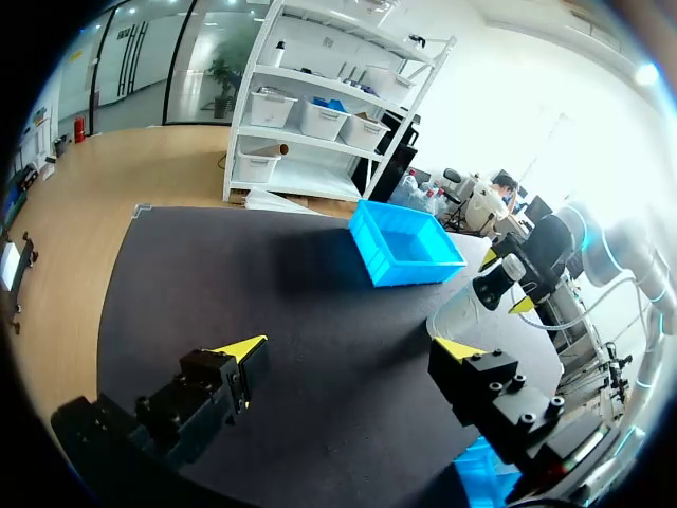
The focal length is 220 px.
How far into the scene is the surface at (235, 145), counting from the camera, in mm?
About 1133 mm
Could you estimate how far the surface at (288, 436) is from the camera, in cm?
About 18.7 cm
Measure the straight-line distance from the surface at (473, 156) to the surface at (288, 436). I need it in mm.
About 2860 mm
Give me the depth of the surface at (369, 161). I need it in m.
About 1.751 m
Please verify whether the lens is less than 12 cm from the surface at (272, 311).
Nope
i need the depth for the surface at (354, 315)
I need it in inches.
About 13.5 in
